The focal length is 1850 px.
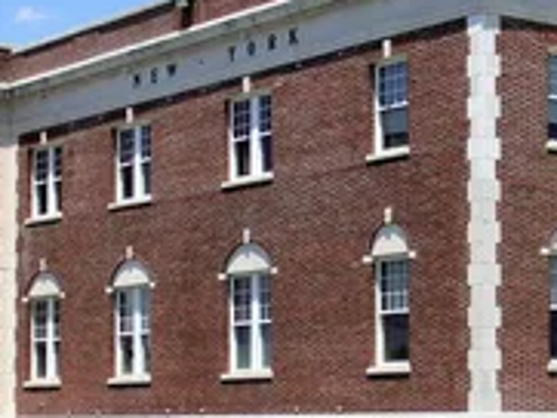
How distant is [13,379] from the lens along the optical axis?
147ft

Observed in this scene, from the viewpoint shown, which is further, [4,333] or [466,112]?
[4,333]

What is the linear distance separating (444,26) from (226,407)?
9.55 m

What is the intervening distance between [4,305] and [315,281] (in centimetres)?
1226

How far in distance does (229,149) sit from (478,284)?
8.46 meters

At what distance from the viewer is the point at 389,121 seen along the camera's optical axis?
112 feet

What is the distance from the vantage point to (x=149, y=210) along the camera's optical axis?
40.5 meters

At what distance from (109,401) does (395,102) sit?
11.4m

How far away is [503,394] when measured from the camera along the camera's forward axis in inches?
1233

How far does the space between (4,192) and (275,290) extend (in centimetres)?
1142

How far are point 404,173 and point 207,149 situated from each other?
659cm

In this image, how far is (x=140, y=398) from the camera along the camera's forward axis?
40.3 metres

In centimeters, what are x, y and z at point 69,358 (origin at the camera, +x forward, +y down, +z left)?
(4309, 345, 482)

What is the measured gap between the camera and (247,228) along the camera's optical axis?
1466 inches

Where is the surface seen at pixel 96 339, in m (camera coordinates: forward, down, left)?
(42.06, 2.95, 4.09)

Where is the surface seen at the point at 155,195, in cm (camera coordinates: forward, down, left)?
(4032, -29, 265)

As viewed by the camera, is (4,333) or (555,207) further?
(4,333)

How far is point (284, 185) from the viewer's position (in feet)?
119

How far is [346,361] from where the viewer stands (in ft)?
112

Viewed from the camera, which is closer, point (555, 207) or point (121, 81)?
point (555, 207)

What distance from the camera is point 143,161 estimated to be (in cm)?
4100
